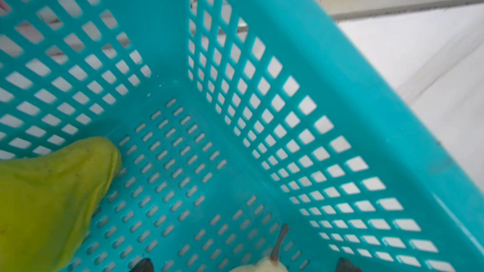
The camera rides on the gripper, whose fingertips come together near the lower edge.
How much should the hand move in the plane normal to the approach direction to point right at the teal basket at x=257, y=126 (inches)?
It's 0.3 in to the right and 1.8 in up in the gripper's frame.
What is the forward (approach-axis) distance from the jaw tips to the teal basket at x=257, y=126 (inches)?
It's 2.3 in.
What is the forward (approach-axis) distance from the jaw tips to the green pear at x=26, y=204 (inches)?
It's 0.6 in.
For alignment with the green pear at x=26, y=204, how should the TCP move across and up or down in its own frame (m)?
Aligning the claw with the green pear at x=26, y=204 in gripper coordinates takes 0.104 m to the left and 0.024 m up.
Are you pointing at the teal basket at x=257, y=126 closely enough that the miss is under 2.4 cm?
No.
